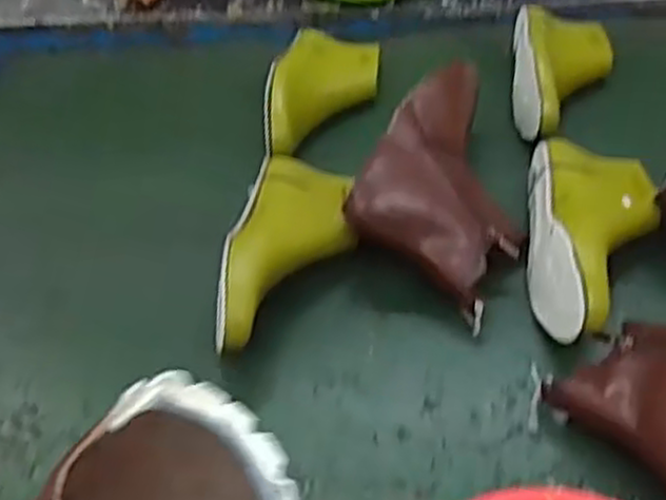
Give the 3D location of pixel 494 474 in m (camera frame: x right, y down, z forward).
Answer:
(0.119, 0.164, 0.590)

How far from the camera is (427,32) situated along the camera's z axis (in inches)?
41.54

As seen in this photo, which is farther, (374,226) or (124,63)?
(124,63)

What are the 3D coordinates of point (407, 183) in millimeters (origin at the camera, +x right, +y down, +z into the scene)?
(65, -59, 697)

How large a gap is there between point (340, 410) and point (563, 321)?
188 mm

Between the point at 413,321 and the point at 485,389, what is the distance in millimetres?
96

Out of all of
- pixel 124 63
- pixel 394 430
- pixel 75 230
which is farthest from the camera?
pixel 124 63

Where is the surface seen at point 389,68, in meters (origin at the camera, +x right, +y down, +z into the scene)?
(0.077, -0.247, 1.071)

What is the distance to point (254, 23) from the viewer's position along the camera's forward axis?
106.2 centimetres

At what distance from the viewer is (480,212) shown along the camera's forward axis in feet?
2.318

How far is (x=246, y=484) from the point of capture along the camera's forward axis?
0.362m

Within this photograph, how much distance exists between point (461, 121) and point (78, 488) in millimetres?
560

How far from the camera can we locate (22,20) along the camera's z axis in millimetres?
1115

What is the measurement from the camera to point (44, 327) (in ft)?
2.327

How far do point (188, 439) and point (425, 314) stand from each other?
1.254 ft

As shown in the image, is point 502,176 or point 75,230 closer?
point 75,230

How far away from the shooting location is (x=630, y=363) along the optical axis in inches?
22.87

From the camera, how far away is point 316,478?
59.1 centimetres

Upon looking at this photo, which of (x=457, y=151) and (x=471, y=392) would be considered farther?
(x=457, y=151)

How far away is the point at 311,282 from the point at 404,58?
45.4cm

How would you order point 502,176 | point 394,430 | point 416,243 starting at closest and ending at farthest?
point 394,430 → point 416,243 → point 502,176

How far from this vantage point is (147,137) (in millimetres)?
921

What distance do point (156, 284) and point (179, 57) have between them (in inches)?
18.04
